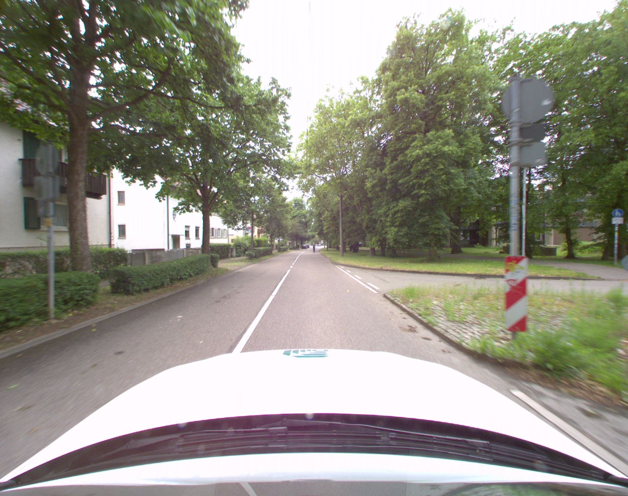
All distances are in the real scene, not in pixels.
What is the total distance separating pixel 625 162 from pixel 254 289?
17.7 meters

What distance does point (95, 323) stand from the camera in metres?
5.51

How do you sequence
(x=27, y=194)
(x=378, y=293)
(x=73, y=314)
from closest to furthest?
(x=73, y=314), (x=378, y=293), (x=27, y=194)

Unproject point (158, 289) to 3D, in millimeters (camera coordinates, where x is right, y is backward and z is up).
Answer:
(-5059, -8864, -1335)

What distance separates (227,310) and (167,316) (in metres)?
1.28

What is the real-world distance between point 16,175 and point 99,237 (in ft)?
16.9

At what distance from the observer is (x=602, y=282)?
10.7m

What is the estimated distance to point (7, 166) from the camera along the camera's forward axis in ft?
35.2

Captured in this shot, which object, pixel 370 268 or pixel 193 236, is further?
pixel 193 236

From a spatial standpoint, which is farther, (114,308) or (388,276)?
(388,276)

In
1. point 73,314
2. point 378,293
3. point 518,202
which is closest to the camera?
point 73,314

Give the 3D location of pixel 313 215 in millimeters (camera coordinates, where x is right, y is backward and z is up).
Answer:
(-244, -68041, 7902)

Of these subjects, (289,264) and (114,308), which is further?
(289,264)

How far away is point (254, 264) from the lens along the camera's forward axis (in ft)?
75.4

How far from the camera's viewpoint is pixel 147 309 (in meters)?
6.68

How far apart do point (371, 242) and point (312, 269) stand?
10.9 meters

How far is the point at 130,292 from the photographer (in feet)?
25.2

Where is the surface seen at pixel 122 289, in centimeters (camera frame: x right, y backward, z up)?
(-534, -758, -114)

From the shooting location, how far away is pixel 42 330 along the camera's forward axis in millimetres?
4718

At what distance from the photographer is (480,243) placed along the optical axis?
135 ft

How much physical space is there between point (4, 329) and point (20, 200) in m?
10.4

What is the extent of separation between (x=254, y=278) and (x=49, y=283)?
812 centimetres

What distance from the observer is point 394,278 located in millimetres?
12240
